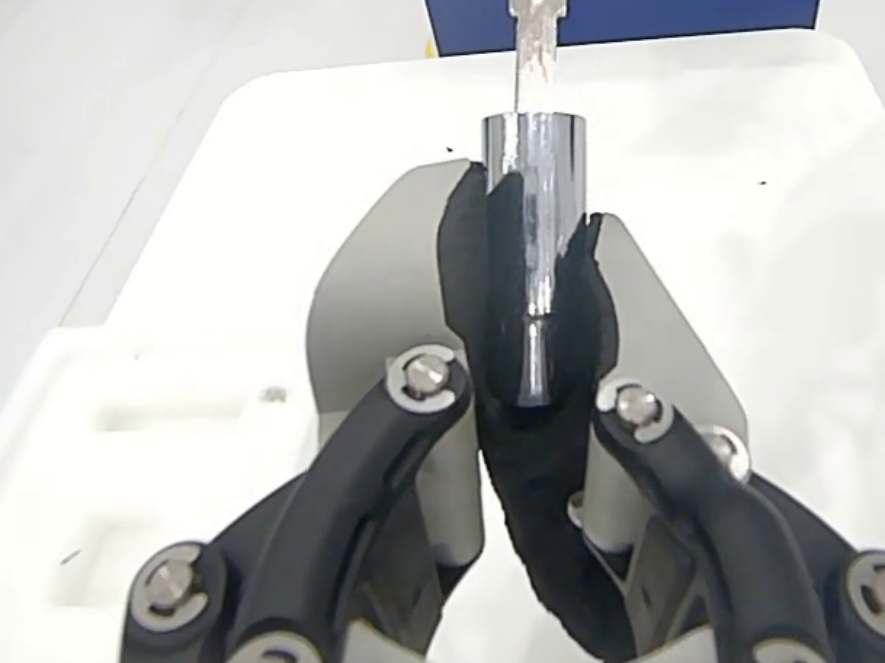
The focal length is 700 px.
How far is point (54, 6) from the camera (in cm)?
221.0
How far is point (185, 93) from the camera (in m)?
1.785
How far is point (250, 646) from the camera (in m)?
0.062
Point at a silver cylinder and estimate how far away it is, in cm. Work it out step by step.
Position in the image: (532, 154)
Edges: (534, 112), (534, 406)
Size in pixels = 406 - 112 = 294 px
Actual size ≈ 4.8 cm
Depth = focal length × actual size / size in pixels = 700 × 4.8 / 294 = 11.4 cm
